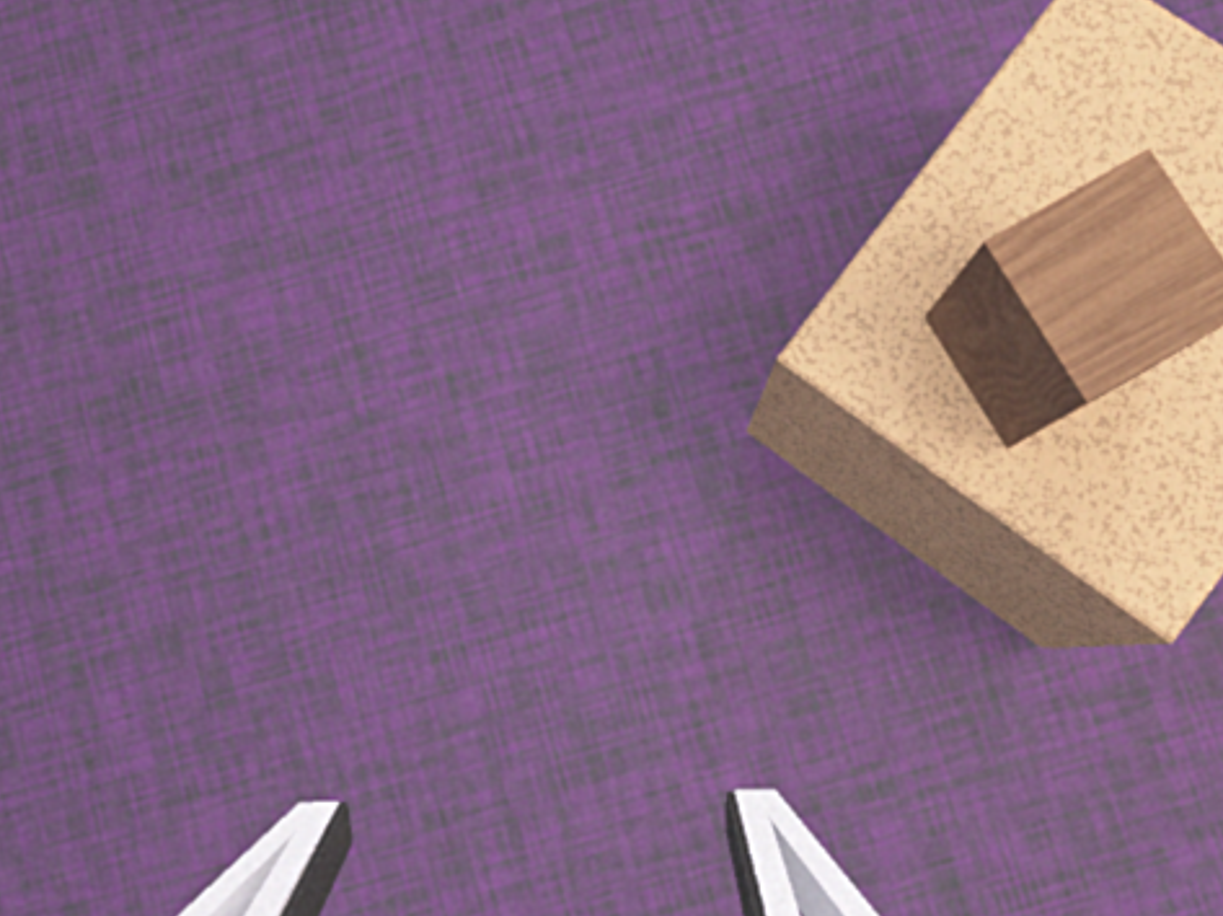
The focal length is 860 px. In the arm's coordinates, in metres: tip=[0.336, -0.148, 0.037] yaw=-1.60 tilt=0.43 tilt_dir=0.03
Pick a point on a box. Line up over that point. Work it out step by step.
Box: at (1169, 438)
Spot straight below the gripper: (601, 729)
Offset right in the picture ≈ 0.116 m
Offset up in the picture ≈ 0.057 m
Picture right, in the arm's axes = (cos(yaw), sin(yaw)) = (cos(-1.60), sin(-1.60)) = (-0.029, -1.000)
Picture up, in the arm's axes = (-sin(yaw), cos(yaw)) = (1.000, -0.029)
Move = offset right × picture right + offset up × picture up = 0.116 × (-0.029, -1.000) + 0.057 × (1.000, -0.029) = (0.054, -0.118) m
Goal = tip + move = (0.336, -0.148) + (0.054, -0.118) = (0.390, -0.266) m
Distance to move = √(0.054² + (-0.118)²) = 0.130 m
Lined up before moving (within 0.02 m)? 0.130 ≥ 0.02, so no
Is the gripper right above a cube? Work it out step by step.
Cube: at (1084, 298)
Spot straight below the gripper: (601, 729)
Offset right in the picture ≈ 0.086 m
Offset up in the picture ≈ 0.074 m
Picture right, in the arm's axes = (cos(yaw), sin(yaw)) = (cos(-1.60), sin(-1.60)) = (-0.029, -1.000)
Picture up, in the arm's axes = (-sin(yaw), cos(yaw)) = (1.000, -0.029)
Move = offset right × picture right + offset up × picture up = 0.086 × (-0.029, -1.000) + 0.074 × (1.000, -0.029) = (0.072, -0.088) m
Goal = tip + move = (0.336, -0.148) + (0.072, -0.088) = (0.408, -0.236) m
Distance to move = √(0.072² + (-0.088)²) = 0.114 m
Lined up (within 0.02 m)? 0.114 ≥ 0.02, so no
